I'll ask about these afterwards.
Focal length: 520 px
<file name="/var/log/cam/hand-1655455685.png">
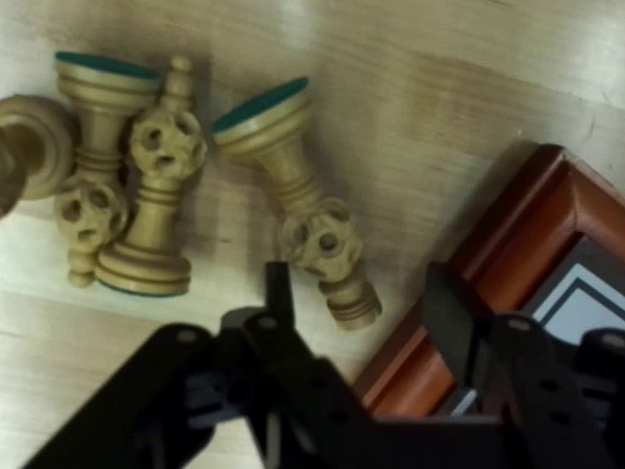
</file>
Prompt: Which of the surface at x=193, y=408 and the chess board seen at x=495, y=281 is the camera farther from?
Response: the chess board seen at x=495, y=281

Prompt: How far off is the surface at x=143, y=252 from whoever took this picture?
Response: 14.7 cm

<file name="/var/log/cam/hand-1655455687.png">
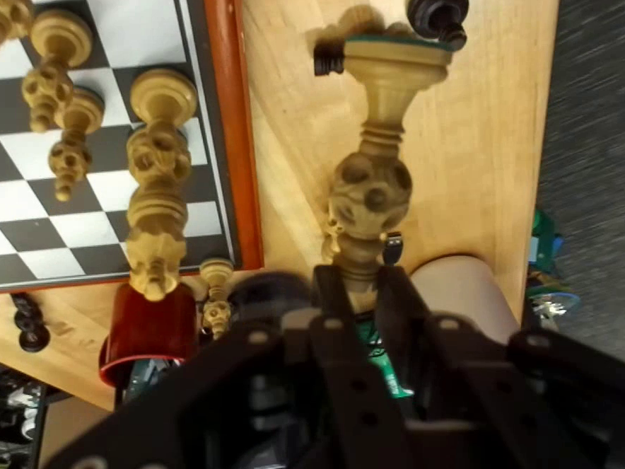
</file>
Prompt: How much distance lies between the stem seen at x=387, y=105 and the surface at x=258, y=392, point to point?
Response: 8.5 cm

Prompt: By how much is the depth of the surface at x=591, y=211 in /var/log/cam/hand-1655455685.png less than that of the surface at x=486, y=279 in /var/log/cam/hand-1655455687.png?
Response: 33.3 cm

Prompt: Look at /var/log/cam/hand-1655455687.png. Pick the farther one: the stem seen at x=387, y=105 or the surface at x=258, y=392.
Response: the stem seen at x=387, y=105

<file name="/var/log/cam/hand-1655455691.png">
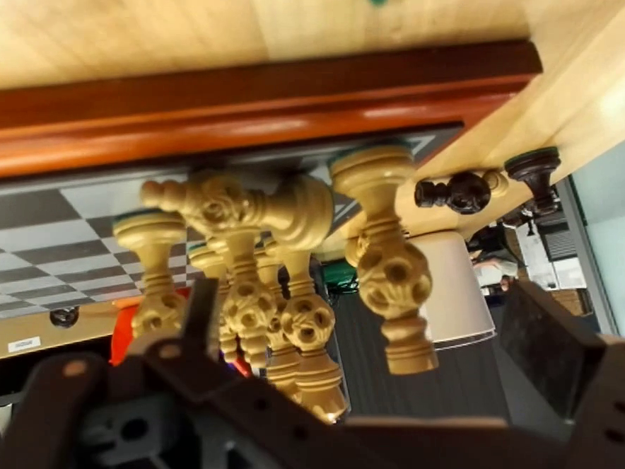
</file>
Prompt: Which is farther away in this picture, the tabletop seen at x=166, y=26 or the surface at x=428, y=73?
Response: the surface at x=428, y=73

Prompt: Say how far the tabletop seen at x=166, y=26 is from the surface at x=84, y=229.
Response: 11.5 cm

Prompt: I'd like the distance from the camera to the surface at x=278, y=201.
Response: 18.1 cm

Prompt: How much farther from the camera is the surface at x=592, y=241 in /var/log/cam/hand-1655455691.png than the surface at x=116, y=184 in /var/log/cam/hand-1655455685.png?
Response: 434.0 cm

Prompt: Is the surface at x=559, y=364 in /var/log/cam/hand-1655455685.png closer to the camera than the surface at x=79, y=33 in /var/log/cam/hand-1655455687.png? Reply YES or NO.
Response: YES

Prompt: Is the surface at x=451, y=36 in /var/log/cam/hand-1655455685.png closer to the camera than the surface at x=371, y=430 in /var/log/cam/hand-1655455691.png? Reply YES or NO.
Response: NO

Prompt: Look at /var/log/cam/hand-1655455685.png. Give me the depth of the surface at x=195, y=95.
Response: 15.3 cm

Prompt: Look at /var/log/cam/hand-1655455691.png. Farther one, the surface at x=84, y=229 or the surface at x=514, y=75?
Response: the surface at x=84, y=229

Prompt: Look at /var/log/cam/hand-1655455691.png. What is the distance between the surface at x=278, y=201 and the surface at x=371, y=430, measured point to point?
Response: 10.1 cm

